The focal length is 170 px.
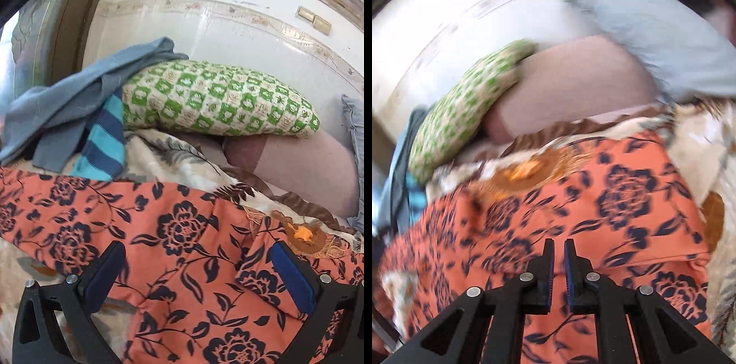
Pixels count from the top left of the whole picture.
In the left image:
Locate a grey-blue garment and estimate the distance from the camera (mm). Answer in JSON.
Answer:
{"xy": [65, 104], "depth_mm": 249}

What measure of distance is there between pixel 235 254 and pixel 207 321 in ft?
0.334

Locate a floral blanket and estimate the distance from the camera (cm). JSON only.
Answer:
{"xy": [164, 156], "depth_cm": 33.2}

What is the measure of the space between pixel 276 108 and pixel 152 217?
35.5cm

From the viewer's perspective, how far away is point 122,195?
238 mm

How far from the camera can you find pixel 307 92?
52.0 centimetres

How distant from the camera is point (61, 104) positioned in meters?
0.241

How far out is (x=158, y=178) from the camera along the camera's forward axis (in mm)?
265

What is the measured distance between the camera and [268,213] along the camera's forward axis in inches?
11.82

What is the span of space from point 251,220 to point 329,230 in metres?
0.253

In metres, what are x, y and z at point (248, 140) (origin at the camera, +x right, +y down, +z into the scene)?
(0.181, -0.117, 0.440)

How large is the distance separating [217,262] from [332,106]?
827mm

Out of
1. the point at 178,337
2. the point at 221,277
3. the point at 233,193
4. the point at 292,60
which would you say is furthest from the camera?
the point at 292,60

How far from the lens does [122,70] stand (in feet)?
0.994

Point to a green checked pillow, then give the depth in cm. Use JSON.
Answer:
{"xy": [215, 98], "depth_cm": 33.8}

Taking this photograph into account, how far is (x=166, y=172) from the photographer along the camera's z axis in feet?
0.937

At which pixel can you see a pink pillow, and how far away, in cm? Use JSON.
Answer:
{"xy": [310, 168], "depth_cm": 41.0}

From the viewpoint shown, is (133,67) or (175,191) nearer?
(175,191)

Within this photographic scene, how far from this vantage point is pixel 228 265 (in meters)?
0.193

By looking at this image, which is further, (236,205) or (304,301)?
(236,205)

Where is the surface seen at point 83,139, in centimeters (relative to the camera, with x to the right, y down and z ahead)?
(-20.0, -8.8, 30.3)
